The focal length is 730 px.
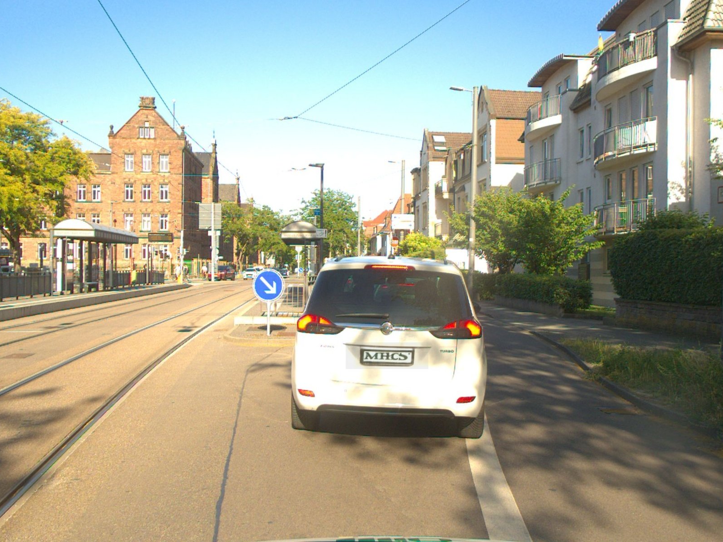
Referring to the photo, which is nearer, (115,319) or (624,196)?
(115,319)

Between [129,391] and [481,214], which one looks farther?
[481,214]

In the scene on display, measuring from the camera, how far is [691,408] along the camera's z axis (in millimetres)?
7825

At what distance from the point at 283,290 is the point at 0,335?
21.3ft

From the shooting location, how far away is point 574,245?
92.0ft

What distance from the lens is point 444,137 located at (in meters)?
69.1

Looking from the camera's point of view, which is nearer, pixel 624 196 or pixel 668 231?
pixel 668 231

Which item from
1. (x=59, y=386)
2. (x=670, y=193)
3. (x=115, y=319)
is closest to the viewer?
(x=59, y=386)

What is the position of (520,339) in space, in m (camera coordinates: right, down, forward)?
(3.67, 1.50, 16.88)

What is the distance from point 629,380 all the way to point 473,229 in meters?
24.9

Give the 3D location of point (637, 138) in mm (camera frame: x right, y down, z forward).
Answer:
(9978, -4555, 26427)

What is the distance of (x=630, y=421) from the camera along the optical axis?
789 centimetres

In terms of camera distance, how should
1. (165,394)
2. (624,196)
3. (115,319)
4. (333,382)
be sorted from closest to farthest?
(333,382) → (165,394) → (115,319) → (624,196)

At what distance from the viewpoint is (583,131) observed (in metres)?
34.5

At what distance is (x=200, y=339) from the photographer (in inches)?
607

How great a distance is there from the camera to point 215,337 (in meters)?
15.7

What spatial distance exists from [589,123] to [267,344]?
2374 cm

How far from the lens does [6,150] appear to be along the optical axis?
170 ft

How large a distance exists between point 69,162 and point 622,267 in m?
48.2

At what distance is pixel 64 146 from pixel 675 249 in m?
49.6

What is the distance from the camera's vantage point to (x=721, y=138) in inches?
936

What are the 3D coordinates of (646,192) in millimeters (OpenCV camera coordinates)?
(10495, -2753, 26898)

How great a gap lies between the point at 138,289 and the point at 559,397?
33.4 metres
